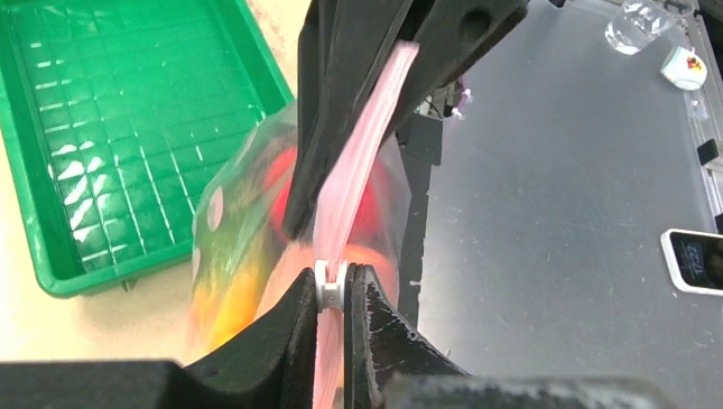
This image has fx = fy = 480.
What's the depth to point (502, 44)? 670 mm
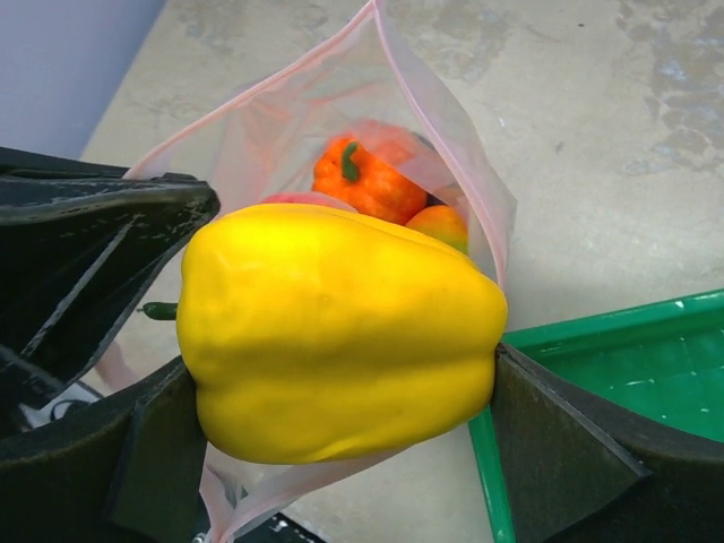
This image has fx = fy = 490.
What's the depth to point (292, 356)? 106 mm
